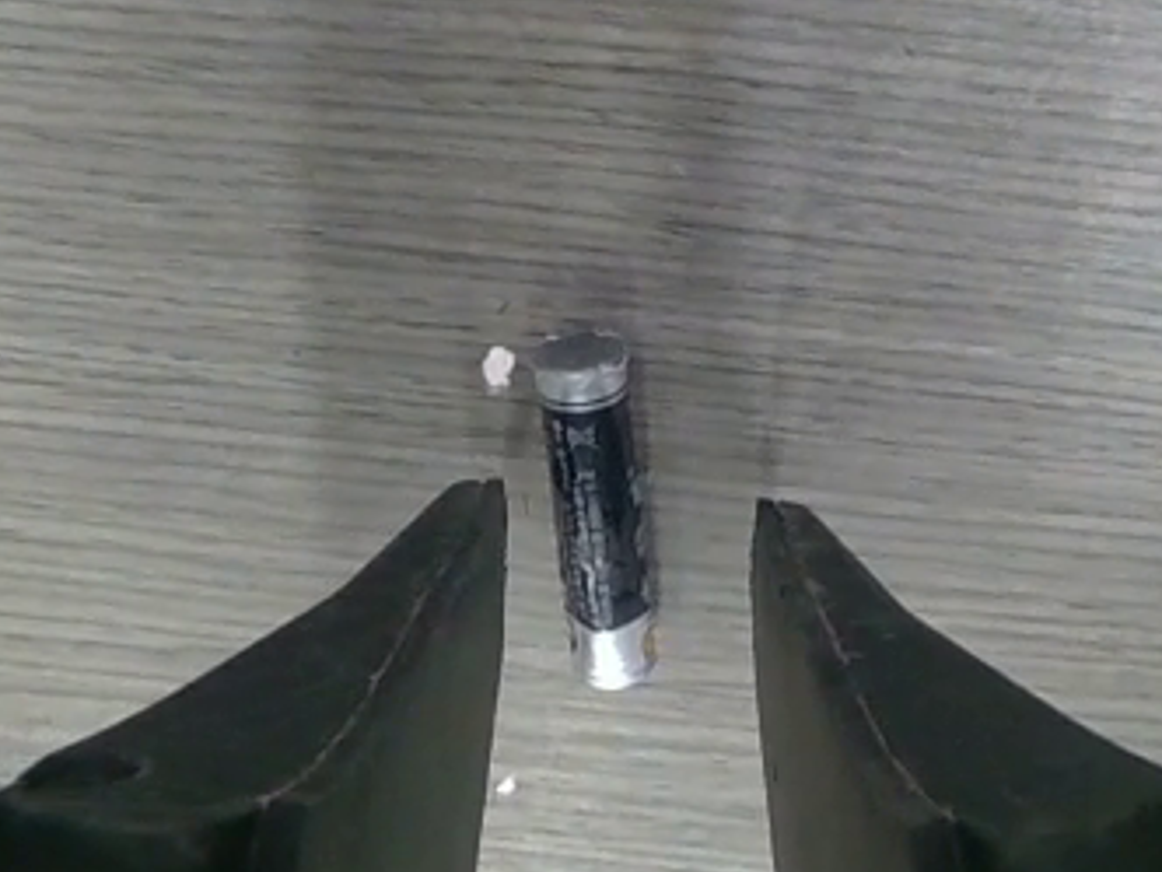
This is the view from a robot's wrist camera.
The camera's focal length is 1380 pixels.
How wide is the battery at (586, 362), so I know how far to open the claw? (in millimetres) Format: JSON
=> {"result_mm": 10}
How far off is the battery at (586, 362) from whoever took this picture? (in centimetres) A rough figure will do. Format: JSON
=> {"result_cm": 14}
